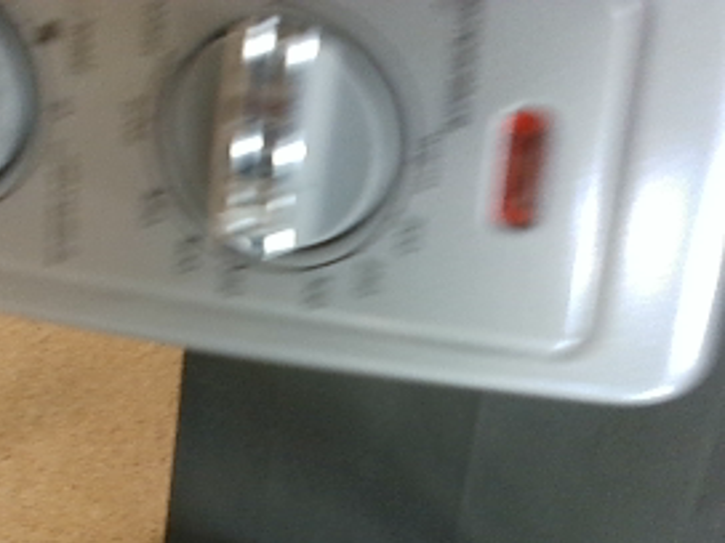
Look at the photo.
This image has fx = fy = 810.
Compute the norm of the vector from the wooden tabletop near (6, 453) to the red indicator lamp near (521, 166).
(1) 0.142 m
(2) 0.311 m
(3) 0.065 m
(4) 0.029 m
2
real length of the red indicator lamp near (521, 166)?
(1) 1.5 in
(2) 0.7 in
2
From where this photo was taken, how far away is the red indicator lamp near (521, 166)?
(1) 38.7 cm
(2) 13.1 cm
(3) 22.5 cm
2
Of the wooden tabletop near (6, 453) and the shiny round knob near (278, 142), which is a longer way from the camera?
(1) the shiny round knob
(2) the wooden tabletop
2
